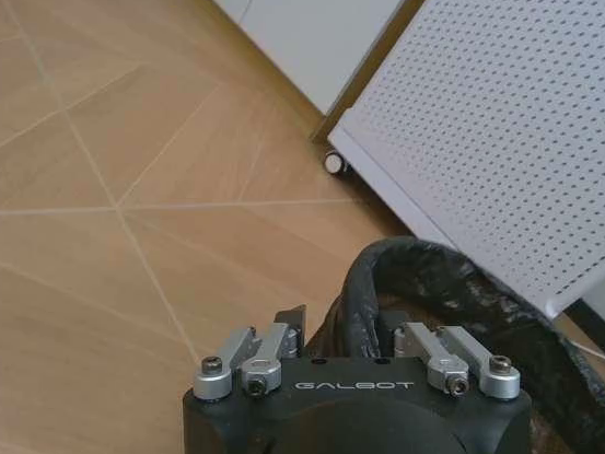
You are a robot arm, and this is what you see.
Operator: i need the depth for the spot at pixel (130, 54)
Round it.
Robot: About 92 centimeters
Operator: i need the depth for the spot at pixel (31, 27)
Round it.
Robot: About 82 centimeters
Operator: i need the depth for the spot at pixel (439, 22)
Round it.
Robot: About 84 centimeters
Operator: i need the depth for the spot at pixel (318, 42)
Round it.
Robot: About 107 centimeters
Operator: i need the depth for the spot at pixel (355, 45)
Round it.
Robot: About 100 centimeters
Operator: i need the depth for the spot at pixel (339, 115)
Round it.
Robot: About 106 centimeters
